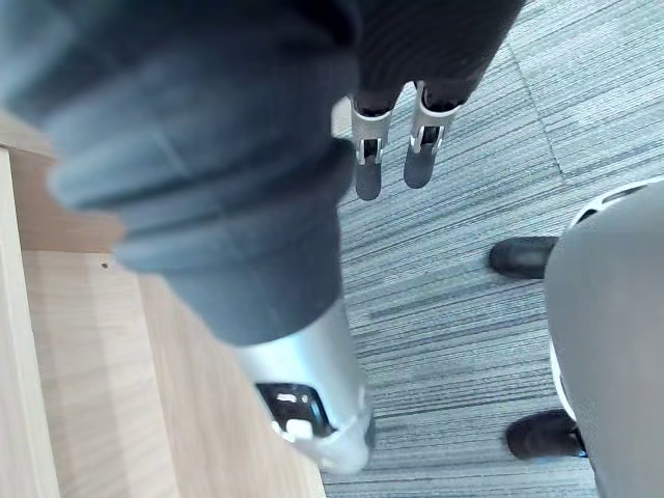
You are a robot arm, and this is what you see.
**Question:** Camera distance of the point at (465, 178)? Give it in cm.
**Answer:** Maybe 55.0 cm.

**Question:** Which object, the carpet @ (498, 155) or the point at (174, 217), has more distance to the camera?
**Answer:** Looks like the carpet @ (498, 155).

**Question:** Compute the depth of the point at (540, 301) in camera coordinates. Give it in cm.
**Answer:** Estimated at 50.5 cm.

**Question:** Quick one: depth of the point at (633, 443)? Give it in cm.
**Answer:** Depth: 12.1 cm.

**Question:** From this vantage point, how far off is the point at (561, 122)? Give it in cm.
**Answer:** The depth is 49.3 cm.

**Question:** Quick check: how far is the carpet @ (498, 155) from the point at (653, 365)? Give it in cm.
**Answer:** 50.0 cm or so.

